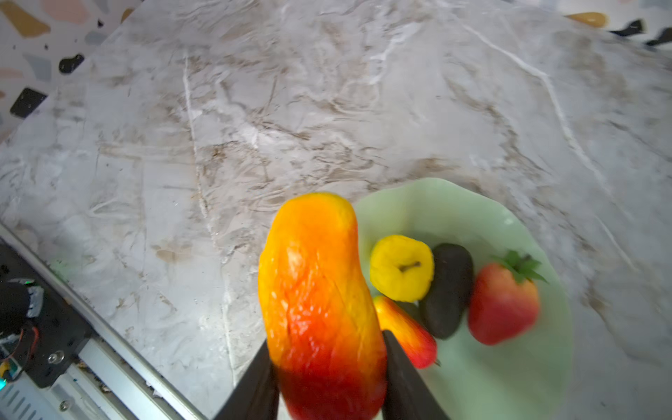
Turn this picture through a half turn: is the red strawberry near x=505, y=298 then on the left or right of it? Answer: left
With pixel x growing to the right, is the x of the red strawberry near x=505, y=298 minus the x of the glossy yellow apple-like plastic fruit near x=402, y=260 negative or positive? Answer: positive
